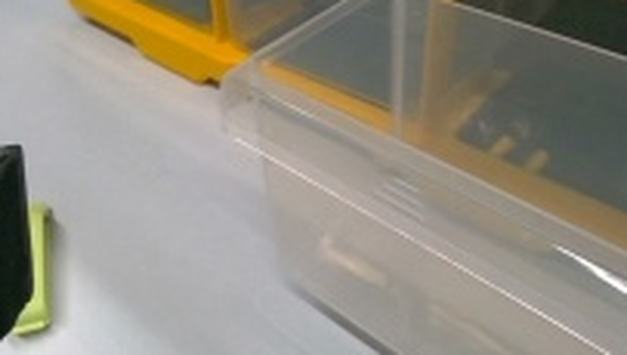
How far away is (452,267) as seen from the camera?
165 mm

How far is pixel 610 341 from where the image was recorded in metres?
0.119

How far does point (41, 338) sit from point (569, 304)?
181 millimetres

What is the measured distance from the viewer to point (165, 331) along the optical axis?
234mm

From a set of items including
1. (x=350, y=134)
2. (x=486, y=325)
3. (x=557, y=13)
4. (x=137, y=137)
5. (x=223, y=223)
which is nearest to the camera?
(x=350, y=134)

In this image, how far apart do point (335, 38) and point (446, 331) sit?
8.8 centimetres

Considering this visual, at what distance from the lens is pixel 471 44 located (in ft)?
0.671

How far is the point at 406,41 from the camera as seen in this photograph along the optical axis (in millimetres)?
222

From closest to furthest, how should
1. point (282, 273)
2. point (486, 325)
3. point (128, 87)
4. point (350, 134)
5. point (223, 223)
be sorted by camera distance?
1. point (350, 134)
2. point (486, 325)
3. point (282, 273)
4. point (223, 223)
5. point (128, 87)

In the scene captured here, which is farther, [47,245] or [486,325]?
[47,245]

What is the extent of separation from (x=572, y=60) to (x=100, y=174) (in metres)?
0.205

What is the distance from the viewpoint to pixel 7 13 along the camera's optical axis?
42.5 cm

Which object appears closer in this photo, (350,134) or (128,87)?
(350,134)

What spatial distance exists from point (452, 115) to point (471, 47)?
2.9 centimetres

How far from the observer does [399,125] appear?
24.4 cm

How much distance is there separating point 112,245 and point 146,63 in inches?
5.51

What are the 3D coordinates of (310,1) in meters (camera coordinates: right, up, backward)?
(-0.001, 0.076, -0.286)

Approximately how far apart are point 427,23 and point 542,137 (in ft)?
0.163

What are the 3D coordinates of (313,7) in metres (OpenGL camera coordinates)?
(0.000, 0.074, -0.287)

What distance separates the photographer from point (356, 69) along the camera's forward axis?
0.695ft

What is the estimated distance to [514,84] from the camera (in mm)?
203

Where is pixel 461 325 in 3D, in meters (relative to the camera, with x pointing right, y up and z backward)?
(0.038, -0.037, -0.177)

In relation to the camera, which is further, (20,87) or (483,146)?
(20,87)
